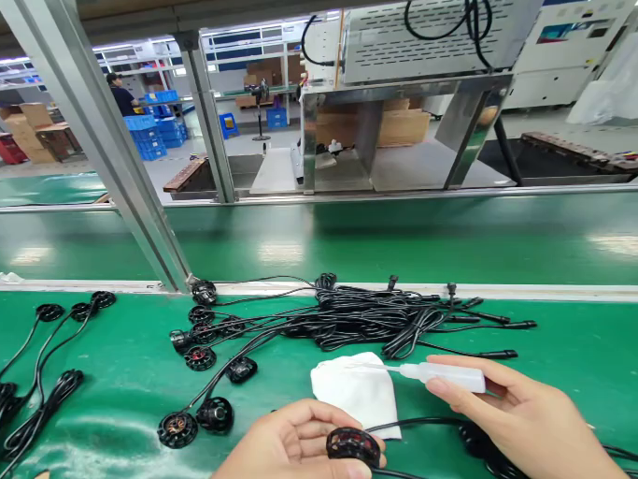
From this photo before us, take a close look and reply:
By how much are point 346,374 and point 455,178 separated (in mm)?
736

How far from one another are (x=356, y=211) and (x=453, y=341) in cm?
56.8

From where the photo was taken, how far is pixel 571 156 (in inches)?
46.02

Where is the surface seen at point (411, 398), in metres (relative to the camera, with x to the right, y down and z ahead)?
(0.095, 0.226, 0.324)

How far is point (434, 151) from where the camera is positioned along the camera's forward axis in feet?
4.156

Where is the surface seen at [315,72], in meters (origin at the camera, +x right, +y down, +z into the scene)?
(-0.027, -0.649, 0.958)

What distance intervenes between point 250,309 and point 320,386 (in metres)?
0.179

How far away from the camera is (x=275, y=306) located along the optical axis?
44.5 centimetres

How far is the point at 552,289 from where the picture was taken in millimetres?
530

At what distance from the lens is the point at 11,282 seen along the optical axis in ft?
1.513

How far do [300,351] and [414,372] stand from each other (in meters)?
0.152

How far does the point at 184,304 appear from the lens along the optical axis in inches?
17.48

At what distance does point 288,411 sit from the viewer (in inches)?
8.88

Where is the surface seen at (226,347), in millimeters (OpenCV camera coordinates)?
(-127, 197, 369)

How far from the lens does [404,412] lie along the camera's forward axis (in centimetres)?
30.5

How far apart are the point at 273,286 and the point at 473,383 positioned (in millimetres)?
298

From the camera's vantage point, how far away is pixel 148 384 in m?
0.305
